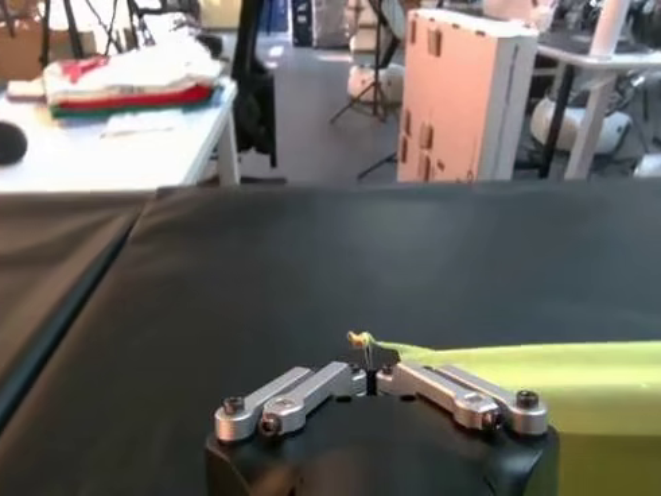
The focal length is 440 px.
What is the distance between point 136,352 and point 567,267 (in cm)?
37.7

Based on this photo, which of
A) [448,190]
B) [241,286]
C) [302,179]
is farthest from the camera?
[302,179]

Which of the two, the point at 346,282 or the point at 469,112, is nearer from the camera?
the point at 346,282

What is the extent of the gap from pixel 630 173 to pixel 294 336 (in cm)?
286.9

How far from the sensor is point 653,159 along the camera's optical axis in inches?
78.47

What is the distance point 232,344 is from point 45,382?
0.402 ft

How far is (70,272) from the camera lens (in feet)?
1.32

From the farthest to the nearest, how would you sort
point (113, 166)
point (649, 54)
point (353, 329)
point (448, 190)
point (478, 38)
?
point (649, 54)
point (478, 38)
point (113, 166)
point (448, 190)
point (353, 329)

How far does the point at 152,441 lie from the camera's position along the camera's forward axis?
0.865 feet

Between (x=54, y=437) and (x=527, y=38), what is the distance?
3.893ft

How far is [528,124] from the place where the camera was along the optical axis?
3.29m

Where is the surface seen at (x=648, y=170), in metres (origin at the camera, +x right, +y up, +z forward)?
(1.467, 0.357, 1.967)

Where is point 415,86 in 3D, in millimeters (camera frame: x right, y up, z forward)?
(311, 587, 1604)

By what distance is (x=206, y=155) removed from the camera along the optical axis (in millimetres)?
728

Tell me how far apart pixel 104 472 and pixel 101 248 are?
240 mm

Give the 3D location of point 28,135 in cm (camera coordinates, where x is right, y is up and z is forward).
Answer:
(-47.6, 17.7, 71.5)

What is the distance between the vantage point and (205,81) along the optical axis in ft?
2.67

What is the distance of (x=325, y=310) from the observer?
0.36 meters

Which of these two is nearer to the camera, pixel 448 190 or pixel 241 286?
pixel 241 286

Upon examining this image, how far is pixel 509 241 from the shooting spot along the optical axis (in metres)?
0.45

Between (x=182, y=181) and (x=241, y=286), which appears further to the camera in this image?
(x=182, y=181)

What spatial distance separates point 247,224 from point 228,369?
19.9 cm

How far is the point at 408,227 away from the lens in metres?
0.47
